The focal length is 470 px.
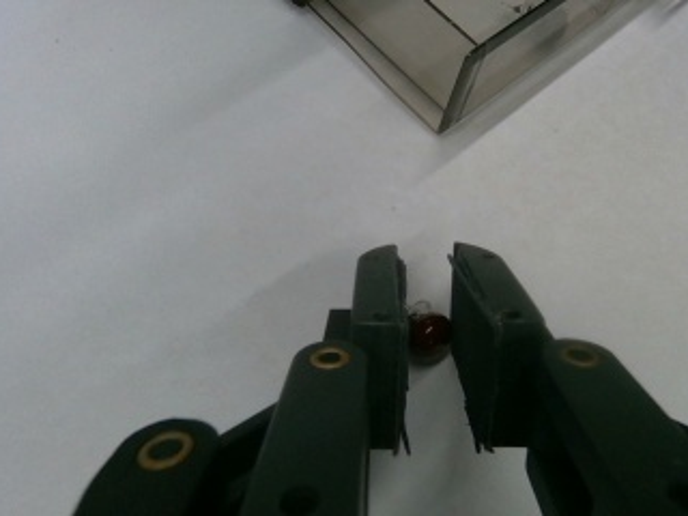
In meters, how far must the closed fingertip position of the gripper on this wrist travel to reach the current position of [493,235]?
0.027

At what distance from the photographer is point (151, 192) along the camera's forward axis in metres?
0.125

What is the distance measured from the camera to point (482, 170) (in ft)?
0.420

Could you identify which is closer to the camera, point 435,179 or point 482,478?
point 482,478

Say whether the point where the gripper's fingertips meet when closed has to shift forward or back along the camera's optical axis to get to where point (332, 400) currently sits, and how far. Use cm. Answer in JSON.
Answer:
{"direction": "back", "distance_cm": 5.5}

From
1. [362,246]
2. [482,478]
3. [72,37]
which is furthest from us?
[72,37]

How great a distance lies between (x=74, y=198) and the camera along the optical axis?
12.4cm

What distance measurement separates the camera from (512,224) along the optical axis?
0.400ft

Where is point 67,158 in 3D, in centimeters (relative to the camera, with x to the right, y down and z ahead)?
(-7.3, -2.7, 12.9)

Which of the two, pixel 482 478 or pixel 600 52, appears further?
pixel 600 52

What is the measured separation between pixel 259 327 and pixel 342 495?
7.0cm

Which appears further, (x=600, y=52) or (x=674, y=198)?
(x=600, y=52)

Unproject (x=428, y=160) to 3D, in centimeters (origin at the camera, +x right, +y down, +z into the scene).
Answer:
(2.4, -2.7, 12.9)

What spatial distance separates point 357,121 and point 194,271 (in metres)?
0.061

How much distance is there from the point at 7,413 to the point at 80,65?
97mm

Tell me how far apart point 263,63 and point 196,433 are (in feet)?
0.379

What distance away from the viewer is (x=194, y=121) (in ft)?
0.439

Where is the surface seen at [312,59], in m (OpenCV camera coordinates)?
(-0.009, -0.061, 0.143)

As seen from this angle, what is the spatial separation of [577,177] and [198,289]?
106 mm

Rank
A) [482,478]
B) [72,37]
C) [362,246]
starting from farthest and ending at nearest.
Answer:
1. [72,37]
2. [362,246]
3. [482,478]

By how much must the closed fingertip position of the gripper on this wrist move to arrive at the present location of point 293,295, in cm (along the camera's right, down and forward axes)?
(-3.0, 0.2, 0.2)

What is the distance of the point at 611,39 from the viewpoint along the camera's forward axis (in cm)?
14.8

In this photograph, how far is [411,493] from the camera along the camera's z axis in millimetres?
98

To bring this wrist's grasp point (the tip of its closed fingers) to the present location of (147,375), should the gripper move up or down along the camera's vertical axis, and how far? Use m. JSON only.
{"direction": "down", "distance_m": 0.019}

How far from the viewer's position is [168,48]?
144 mm

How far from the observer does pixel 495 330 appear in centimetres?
6.7
